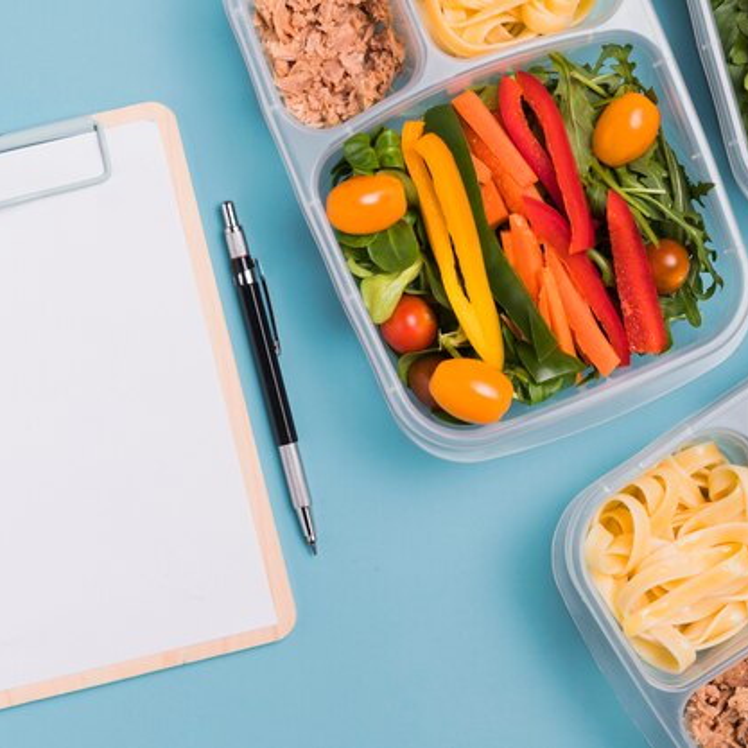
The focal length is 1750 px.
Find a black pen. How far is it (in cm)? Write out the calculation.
Position in the image: (269, 366)
Edge pixels: (226, 201), (313, 549)
Apparent span = sqrt((313 - 226)^2 + (549 - 201)^2) = 359 px
Actual span: about 14.6 cm
Distance from the camera = focal length * actual span / apparent span = 1750 * 14.6 / 359 = 71.2 cm
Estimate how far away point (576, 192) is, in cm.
67.7
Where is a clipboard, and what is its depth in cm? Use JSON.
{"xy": [52, 411], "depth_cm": 71.5}
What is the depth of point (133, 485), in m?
0.717
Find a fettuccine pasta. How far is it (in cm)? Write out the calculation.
Position in the image: (686, 555)
Edge pixels: (648, 661), (721, 454)
Apparent span = sqrt((721 - 648)^2 + (661 - 454)^2) = 219 px
Actual span: about 8.8 cm
Distance from the camera = focal length * actual span / apparent span = 1750 * 8.8 / 219 = 70.3 cm
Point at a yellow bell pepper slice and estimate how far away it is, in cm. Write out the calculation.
Position in the image: (454, 239)
Edge pixels: (415, 122), (497, 368)
Apparent span = sqrt((497 - 415)^2 + (368 - 122)^2) = 259 px
Actual span: about 10.0 cm
Distance from the camera = focal length * actual span / apparent span = 1750 * 10.0 / 259 = 67.6 cm
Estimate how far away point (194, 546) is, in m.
0.719
